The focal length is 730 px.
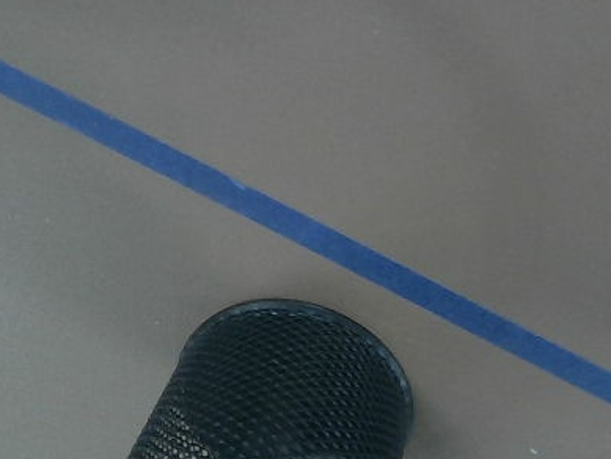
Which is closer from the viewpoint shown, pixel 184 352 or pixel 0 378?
pixel 184 352

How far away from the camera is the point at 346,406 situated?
0.204 meters

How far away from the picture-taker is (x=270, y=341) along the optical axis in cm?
21.5

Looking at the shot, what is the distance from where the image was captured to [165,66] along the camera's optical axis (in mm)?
206

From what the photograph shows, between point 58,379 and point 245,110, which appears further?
point 58,379

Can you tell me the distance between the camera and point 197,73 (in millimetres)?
205

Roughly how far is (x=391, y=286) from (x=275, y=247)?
0.037 metres

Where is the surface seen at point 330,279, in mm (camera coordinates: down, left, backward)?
(15, -8, -226)

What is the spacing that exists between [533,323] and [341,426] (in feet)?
0.221

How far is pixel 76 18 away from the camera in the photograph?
0.669 feet

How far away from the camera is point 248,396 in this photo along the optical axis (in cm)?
19.9

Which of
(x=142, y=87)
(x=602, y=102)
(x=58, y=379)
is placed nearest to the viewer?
(x=602, y=102)

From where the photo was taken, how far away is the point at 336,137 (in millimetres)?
206

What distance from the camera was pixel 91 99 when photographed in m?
0.214

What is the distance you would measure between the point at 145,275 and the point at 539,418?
0.135m

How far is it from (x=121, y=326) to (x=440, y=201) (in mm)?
117

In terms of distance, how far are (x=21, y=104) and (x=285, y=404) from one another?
0.120 metres

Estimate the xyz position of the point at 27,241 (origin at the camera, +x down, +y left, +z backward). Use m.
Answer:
(0.004, 0.093, -0.241)

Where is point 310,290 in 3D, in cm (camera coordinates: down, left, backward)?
(1.9, -0.1, -22.9)

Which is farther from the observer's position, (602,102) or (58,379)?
(58,379)

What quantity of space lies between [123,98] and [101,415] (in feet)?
0.407

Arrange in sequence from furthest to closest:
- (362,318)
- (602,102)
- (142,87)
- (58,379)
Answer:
(58,379) → (362,318) → (142,87) → (602,102)

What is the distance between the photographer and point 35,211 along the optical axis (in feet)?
0.770
